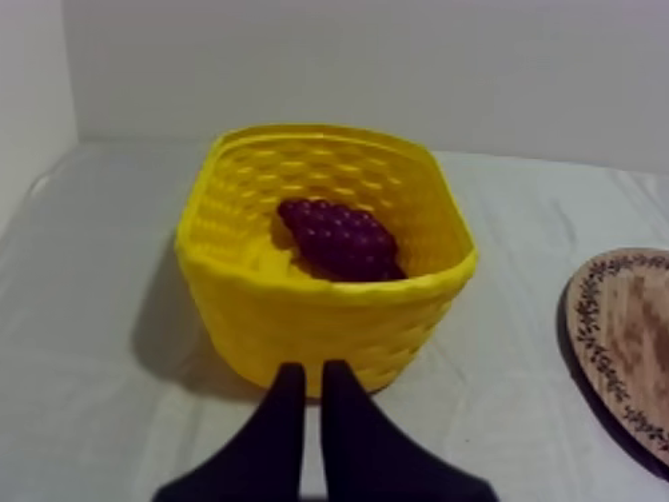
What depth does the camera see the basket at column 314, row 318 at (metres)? 0.275 m from the camera.
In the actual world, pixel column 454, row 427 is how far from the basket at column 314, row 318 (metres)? Somewhere around 0.133 m.
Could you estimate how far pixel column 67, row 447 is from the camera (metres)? Depth: 0.291 m.
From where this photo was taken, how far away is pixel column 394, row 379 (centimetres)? 36.0 cm, roughly.
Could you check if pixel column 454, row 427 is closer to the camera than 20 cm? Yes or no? no
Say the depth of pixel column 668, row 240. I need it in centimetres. Estimated at 52.6 cm.
